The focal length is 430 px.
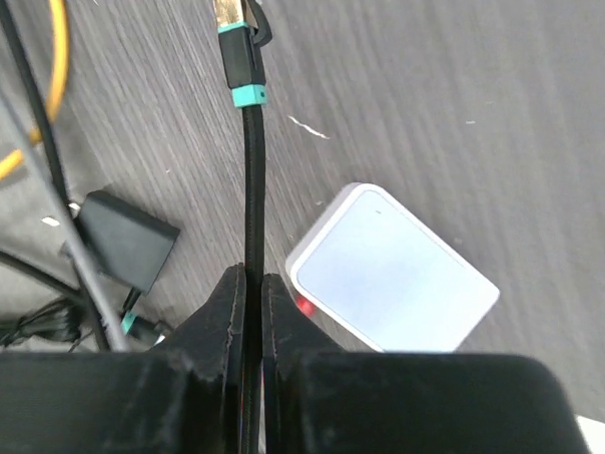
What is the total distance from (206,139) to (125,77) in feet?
0.17

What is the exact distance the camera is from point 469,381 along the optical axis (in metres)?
0.03

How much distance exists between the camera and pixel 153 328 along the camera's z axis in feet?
0.73

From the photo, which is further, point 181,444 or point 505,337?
point 505,337

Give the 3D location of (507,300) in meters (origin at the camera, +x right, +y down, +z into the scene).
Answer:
(0.128, 0.046, 0.283)

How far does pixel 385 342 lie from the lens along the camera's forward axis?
24.6 cm

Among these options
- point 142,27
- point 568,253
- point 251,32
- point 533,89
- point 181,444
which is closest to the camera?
point 181,444

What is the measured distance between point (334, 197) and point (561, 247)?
0.493ft

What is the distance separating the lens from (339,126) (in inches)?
9.67

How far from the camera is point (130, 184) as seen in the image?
0.23 m

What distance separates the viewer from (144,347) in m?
0.23

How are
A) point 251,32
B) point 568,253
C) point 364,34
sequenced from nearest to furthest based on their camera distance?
point 251,32 → point 364,34 → point 568,253

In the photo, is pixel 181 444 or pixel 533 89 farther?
pixel 533 89

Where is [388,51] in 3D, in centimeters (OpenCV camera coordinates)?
(4.7, -9.7, 24.5)

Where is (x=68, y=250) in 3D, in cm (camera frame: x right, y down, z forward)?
(-11.7, 1.1, 20.6)

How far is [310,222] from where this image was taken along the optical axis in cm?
25.1

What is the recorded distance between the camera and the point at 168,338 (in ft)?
0.28

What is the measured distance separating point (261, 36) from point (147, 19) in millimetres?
132

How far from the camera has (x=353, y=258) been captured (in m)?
0.23

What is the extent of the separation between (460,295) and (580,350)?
0.378ft

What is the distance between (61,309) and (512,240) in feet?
0.88

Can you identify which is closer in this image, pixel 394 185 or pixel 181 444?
pixel 181 444
